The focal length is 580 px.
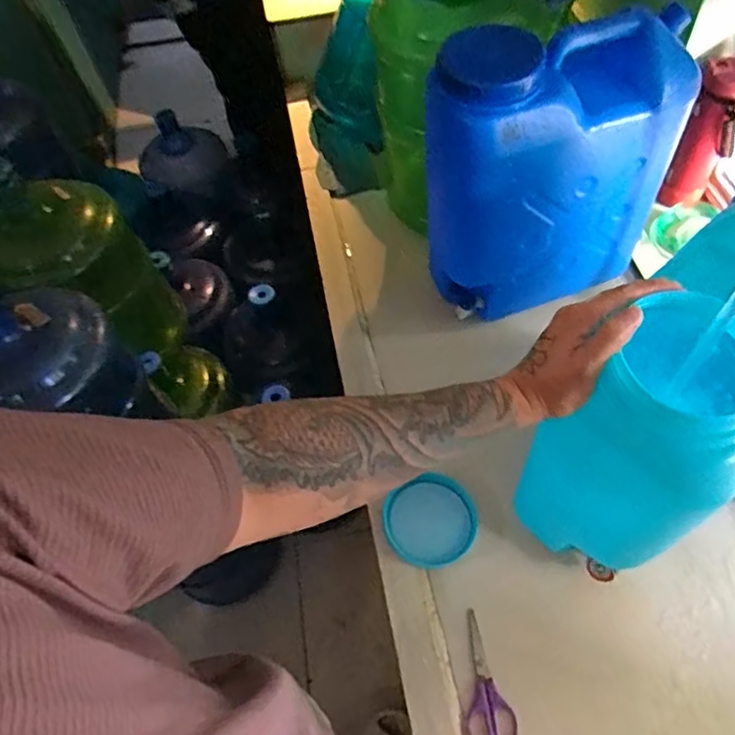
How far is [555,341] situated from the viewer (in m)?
0.466

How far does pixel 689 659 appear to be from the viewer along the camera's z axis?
673 millimetres

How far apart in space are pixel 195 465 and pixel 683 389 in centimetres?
38.8

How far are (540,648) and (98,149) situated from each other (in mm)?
2188

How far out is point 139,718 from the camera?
239 mm

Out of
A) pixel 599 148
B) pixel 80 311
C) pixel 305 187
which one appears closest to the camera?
pixel 599 148

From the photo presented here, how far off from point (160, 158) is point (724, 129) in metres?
1.466

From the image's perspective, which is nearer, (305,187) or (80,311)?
(80,311)

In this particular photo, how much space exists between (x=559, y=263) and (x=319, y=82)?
2.286ft

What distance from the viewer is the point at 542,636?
0.711 meters

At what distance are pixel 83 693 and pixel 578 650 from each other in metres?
0.637

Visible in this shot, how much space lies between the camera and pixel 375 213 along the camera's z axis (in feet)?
3.784

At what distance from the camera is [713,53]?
34.31 inches

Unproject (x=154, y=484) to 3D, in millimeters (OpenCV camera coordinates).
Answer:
(-105, 58, 299)

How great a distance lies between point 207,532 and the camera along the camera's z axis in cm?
32.5

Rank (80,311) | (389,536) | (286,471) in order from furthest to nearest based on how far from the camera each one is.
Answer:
(80,311) → (389,536) → (286,471)

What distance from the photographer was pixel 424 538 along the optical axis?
772mm

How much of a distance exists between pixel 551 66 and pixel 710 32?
0.398m

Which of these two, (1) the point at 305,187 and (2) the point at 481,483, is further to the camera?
(1) the point at 305,187

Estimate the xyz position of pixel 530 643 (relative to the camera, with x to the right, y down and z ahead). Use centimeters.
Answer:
(20.0, 33.7, 70.8)

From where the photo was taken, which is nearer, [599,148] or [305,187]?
[599,148]

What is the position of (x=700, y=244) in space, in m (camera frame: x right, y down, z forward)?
(0.336, -0.123, 0.562)

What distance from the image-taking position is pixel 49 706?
0.201m
